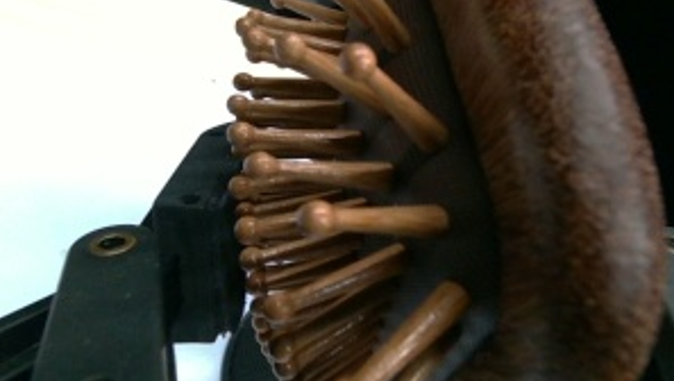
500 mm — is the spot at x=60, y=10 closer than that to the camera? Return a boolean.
True
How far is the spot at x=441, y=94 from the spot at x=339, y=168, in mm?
21 mm.
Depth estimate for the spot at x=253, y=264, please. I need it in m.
0.082 m.
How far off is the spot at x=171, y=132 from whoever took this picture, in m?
0.257 m.
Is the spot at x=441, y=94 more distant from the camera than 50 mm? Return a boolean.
True
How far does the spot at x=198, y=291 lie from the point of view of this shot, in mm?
91 mm.
